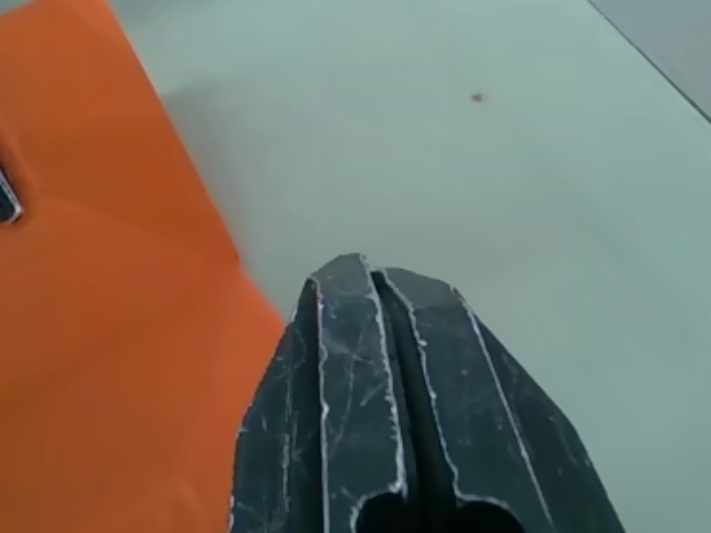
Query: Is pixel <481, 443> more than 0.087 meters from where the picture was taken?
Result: No.
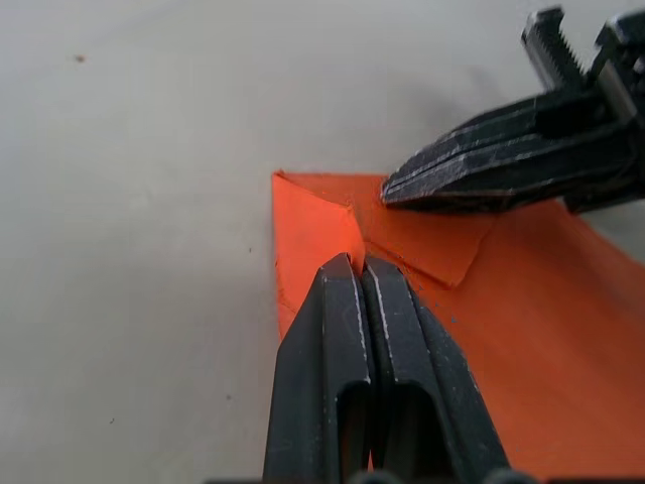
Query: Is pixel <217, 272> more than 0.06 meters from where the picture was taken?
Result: Yes.
